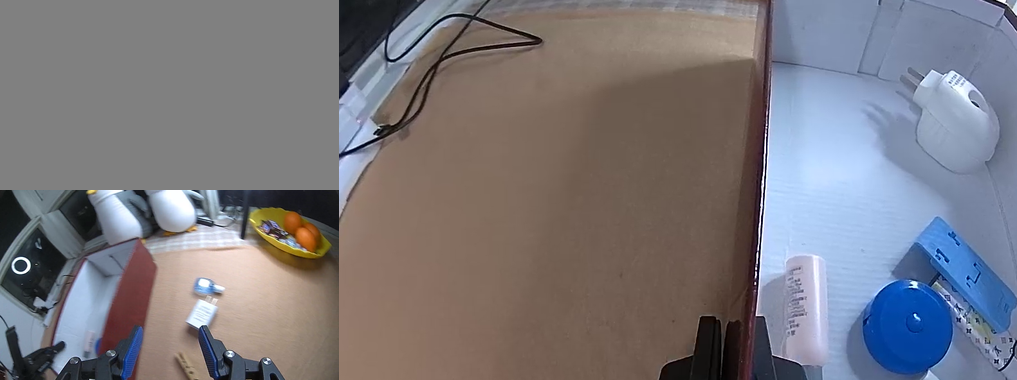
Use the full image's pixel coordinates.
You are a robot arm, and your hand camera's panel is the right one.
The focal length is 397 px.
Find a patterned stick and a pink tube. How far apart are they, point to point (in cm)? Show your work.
Patterned stick: at (991, 336), depth ≈ 18.2 cm
Pink tube: at (808, 307), depth ≈ 17.9 cm
Offset across the image ≈ 11.3 cm
Depth offset = 18.2 − 17.9 = 0.3 cm
Distance = √(offset across the image² + depth offset²) = √(11.3² + 0.3²) = 11.3 cm
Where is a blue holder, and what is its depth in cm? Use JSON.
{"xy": [966, 272], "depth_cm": 19.7}
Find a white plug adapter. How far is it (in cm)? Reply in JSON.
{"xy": [955, 121], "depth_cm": 22.4}
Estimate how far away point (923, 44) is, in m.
0.263
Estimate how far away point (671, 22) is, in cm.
32.6
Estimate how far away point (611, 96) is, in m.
0.272
